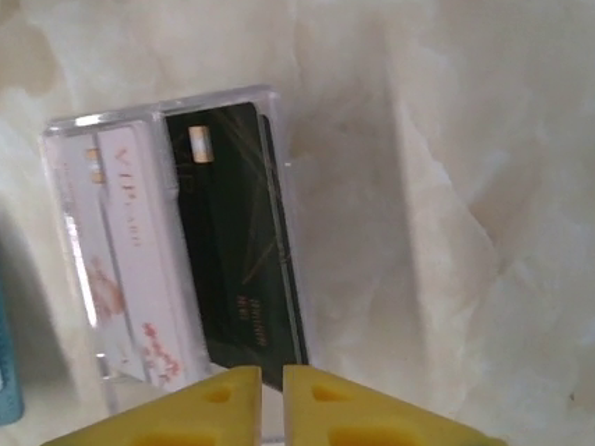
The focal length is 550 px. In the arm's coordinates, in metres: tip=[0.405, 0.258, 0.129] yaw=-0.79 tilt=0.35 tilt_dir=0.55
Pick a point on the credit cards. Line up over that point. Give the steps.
Credit cards: pixel (236, 250)
Going straight down, the gripper lands at: (253, 283)
Error right in the image ≈ -0.005 m
Error up in the image ≈ 0.009 m
Image right, in the arm's axes = (cos(yaw), sin(yaw)) = (cos(-0.79), sin(-0.79)) = (0.704, -0.710)
Image up, in the arm's axes = (-sin(yaw), cos(yaw)) = (0.710, 0.704)
Move = error right × image right + error up × image up = -0.005 × (0.704, -0.710) + 0.009 × (0.710, 0.704) = (0.003, 0.010) m
Goal = tip + move = (0.405, 0.258) + (0.003, 0.010) = (0.408, 0.268) m
Length of the move = √(0.003² + 0.010²) = 0.010 m
Lined up already (within 0.02 m)? 0.010 < 0.02, so yes
